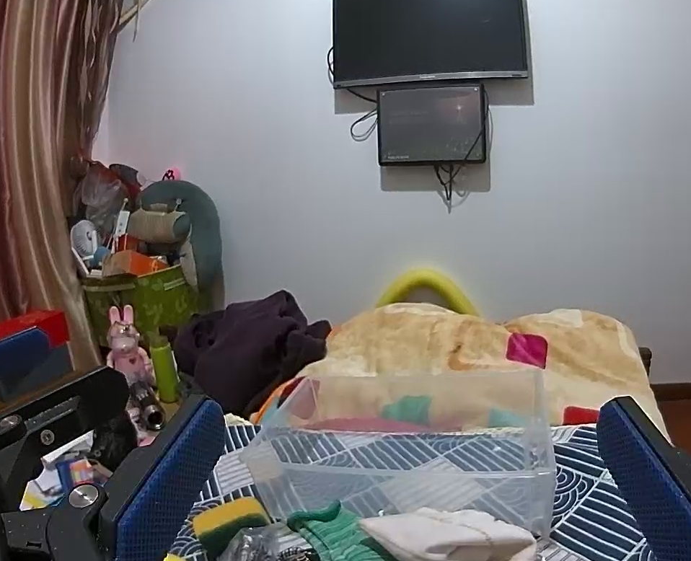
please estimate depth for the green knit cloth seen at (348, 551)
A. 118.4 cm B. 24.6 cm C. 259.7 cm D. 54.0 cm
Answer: B
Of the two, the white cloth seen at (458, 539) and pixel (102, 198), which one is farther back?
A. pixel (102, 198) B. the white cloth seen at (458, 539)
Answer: A
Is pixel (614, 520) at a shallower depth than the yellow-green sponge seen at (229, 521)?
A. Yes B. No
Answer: A
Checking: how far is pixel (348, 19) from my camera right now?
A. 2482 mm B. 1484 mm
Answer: B
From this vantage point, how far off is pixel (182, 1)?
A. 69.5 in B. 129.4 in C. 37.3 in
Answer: A
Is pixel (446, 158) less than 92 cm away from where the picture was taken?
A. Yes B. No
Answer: B
